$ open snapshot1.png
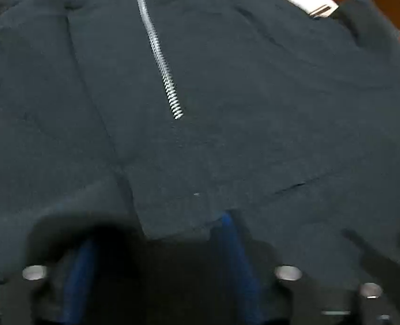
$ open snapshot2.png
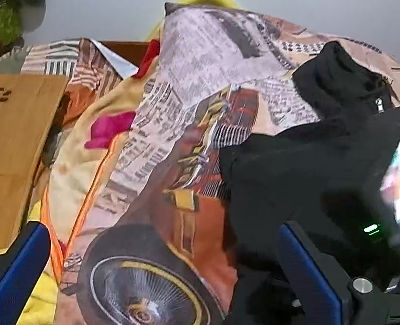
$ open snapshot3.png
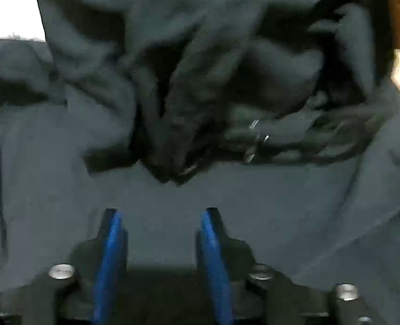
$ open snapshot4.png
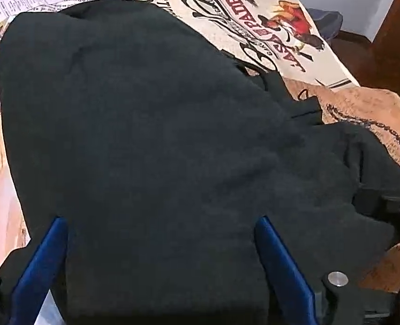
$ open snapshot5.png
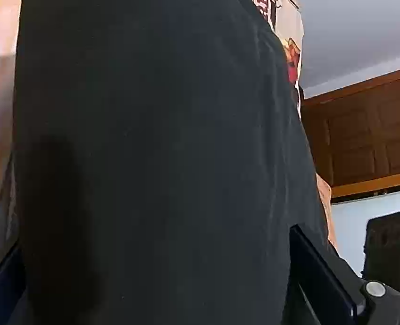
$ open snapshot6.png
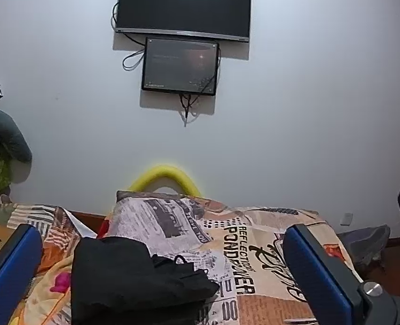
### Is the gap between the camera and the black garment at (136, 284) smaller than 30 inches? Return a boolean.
True

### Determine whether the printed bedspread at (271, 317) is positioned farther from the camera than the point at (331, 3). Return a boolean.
False

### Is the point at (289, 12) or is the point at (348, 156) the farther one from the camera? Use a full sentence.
In this photo, of the point at (289, 12) and the point at (348, 156), the more distant one is the point at (348, 156).

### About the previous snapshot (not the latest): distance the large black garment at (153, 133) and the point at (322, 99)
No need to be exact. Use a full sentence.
The large black garment at (153, 133) and the point at (322, 99) are 90 inches apart.

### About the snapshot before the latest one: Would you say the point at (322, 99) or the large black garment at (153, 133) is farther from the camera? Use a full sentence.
Between the point at (322, 99) and the large black garment at (153, 133), the one lying at greater depth is the point at (322, 99).

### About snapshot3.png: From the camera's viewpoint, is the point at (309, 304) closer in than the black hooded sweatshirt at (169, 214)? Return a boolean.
True

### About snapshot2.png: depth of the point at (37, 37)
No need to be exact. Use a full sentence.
The camera sees the point at (37, 37) at a depth of 52 inches.

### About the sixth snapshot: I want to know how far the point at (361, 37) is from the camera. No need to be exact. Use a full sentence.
Looking through the camera, the point at (361, 37) is about 60 inches away.

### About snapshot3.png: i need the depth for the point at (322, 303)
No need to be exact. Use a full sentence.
Looking through the camera, the point at (322, 303) is about 3 inches away.

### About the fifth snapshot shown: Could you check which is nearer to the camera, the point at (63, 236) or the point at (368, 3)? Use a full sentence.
Between the point at (63, 236) and the point at (368, 3), the one more in the foreground is the point at (63, 236).

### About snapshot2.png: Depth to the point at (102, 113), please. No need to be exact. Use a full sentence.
From where the picture was taken, the point at (102, 113) is about 19 inches away.

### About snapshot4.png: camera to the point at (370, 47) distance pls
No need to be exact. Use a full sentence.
The estimated depth of the point at (370, 47) from the camera is 72 inches.

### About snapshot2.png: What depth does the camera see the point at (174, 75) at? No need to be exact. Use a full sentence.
The point at (174, 75) sits 19 inches from the camera.

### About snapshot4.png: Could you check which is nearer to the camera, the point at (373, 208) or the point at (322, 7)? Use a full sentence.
Out of the point at (373, 208) and the point at (322, 7), closest to the camera is the point at (373, 208).

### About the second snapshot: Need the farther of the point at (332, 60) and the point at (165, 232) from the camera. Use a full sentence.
Of the point at (332, 60) and the point at (165, 232), the one sitting further away is the point at (332, 60).

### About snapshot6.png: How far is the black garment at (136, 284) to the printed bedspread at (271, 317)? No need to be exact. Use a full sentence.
Measured point to point, the black garment at (136, 284) and the printed bedspread at (271, 317) are 11 inches apart.

